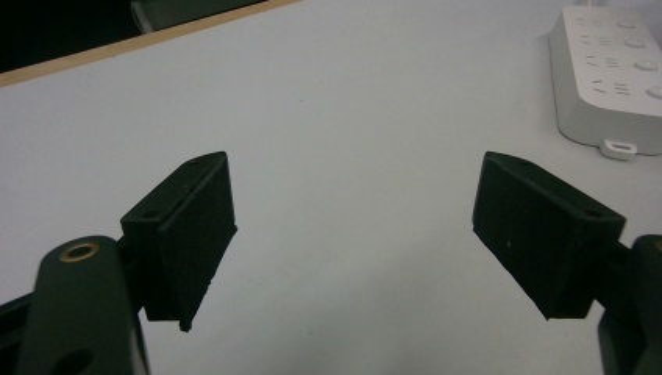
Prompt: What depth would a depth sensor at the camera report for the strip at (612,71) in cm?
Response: 26.2

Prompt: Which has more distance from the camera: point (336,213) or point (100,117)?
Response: point (100,117)

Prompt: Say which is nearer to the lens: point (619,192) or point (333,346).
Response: point (333,346)

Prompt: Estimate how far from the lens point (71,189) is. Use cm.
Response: 24.7

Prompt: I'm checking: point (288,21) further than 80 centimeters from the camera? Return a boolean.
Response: False

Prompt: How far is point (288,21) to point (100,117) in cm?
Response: 27.2

